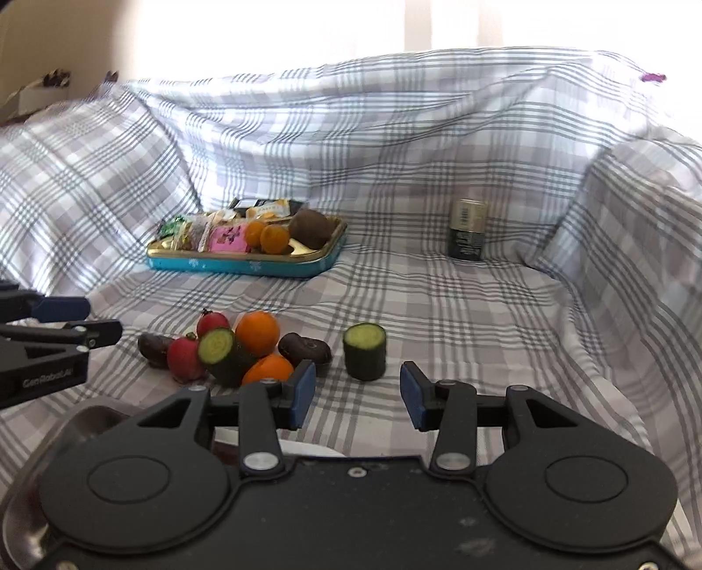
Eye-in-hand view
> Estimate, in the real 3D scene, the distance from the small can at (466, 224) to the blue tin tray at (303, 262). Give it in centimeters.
Estimated: 26 centimeters.
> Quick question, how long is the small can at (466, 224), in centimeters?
9 centimeters, roughly.
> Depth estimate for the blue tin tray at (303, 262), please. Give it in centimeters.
The camera is 40 centimeters from the blue tin tray at (303, 262).
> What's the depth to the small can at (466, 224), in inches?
Roughly 19 inches.
